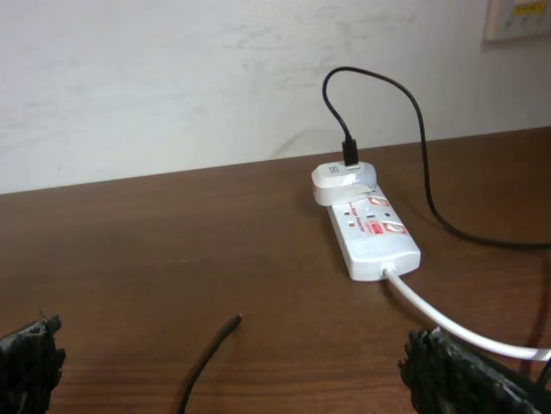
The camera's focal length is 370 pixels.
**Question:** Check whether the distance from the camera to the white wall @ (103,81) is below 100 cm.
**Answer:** Yes.

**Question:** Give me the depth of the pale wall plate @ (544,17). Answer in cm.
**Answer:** 53.9

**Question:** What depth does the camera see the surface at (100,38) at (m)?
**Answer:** 0.518

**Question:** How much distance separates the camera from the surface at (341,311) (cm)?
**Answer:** 33.1

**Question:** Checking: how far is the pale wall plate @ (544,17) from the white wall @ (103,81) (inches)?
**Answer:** 24.6

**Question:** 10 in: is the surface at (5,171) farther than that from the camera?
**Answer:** Yes.

